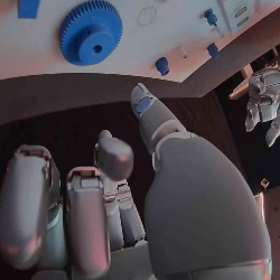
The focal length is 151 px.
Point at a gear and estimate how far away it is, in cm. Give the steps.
Position in the image: (89, 30)
Edge pixels: (90, 0), (90, 65)
Size in pixels = 65 - 0 = 65 px
True size: about 4.7 cm
Distance from the camera = focal length * true size / size in pixels = 151 * 4.7 / 65 = 10.9 cm
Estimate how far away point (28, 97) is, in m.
0.142
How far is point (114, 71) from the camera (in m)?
0.199
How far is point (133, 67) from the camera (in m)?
0.216
